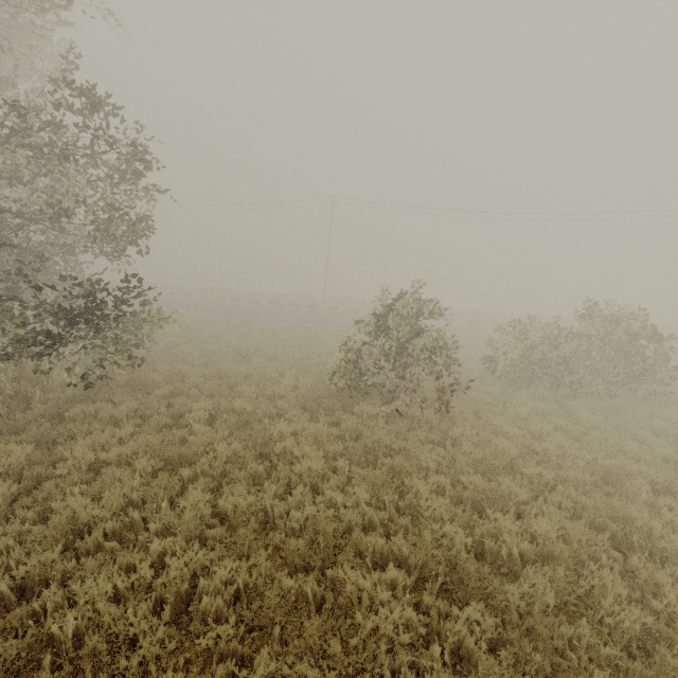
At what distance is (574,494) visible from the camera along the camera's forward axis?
6.34 meters

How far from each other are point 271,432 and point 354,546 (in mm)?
3231

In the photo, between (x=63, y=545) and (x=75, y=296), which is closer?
(x=63, y=545)

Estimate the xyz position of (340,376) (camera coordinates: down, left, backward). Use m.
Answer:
(1.10, -0.05, -9.89)

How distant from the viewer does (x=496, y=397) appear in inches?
444

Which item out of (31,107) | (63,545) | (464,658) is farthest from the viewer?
(31,107)

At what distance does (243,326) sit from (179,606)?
694 inches

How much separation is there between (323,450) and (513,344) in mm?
9243

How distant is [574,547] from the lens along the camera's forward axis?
4848mm

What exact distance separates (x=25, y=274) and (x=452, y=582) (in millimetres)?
9089

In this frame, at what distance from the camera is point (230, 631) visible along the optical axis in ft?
11.3

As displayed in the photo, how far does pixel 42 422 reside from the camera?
7.86 m

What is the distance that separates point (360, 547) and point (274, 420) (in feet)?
15.7

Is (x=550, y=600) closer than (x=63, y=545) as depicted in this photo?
Yes

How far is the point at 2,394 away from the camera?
27.6 ft

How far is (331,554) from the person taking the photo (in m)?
4.59

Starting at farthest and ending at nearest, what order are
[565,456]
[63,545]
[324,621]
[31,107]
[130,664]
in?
[565,456] → [31,107] → [63,545] → [324,621] → [130,664]

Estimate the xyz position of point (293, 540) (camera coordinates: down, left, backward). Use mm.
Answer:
(2735, 610, -4594)

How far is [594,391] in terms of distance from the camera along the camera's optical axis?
475 inches

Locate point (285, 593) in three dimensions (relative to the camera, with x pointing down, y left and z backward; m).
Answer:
(3.07, 0.64, -4.09)

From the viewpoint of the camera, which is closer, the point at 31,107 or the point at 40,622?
the point at 40,622

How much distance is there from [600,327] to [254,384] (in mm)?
12248

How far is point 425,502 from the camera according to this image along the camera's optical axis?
5.82 meters
